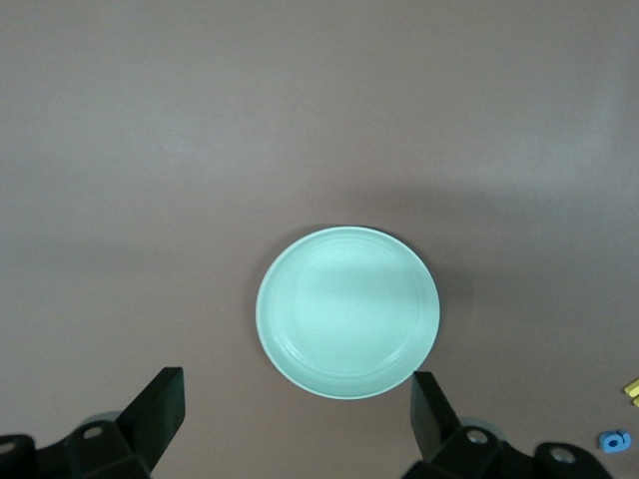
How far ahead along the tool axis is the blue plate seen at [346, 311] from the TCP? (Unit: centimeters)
approx. 27.9 centimeters
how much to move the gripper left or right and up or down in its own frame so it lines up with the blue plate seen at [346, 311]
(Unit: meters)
right: 0.038 meters, down: 0.041 meters
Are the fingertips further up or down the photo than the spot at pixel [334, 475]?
up
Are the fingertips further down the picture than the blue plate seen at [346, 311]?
yes
